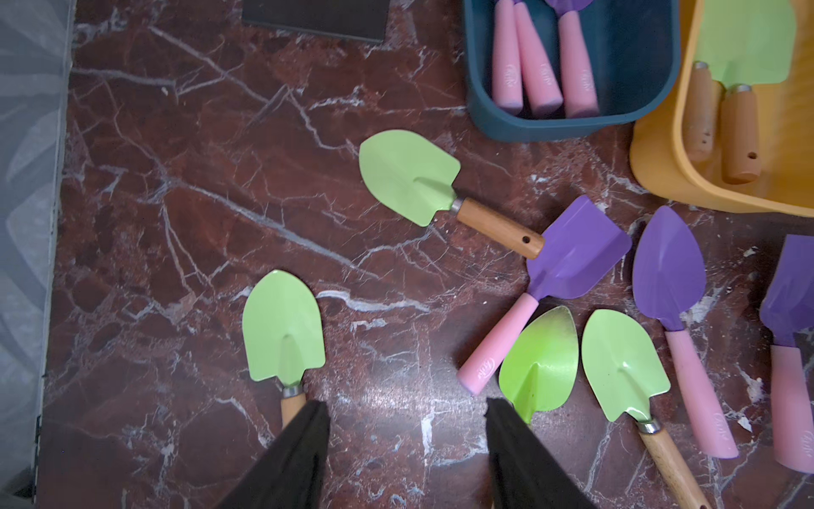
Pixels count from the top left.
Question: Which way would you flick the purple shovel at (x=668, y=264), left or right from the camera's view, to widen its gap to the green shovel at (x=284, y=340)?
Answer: Right

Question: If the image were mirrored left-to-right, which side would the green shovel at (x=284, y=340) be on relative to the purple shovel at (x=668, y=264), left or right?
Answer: Right

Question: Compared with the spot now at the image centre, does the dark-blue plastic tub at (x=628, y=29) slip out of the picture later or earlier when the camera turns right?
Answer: Later

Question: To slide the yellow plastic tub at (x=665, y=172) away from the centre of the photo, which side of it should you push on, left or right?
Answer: Left

